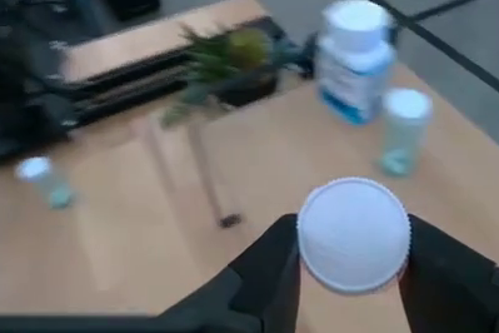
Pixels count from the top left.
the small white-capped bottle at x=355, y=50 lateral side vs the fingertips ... Right
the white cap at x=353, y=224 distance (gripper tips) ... 18 mm
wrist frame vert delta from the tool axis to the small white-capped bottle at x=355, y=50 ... Up 33 mm
